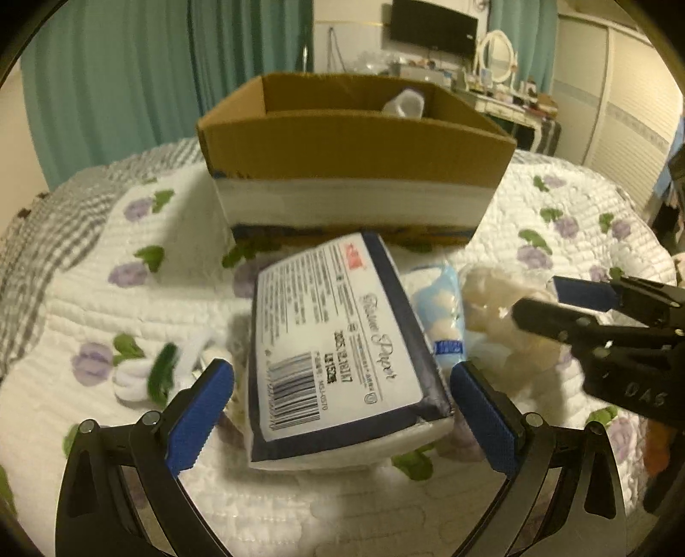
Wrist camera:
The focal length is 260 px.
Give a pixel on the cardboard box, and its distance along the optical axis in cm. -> (355, 150), 14 cm
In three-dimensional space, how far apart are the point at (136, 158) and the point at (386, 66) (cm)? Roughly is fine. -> 165 cm
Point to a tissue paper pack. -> (342, 342)
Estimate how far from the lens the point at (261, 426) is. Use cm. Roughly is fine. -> 9 cm
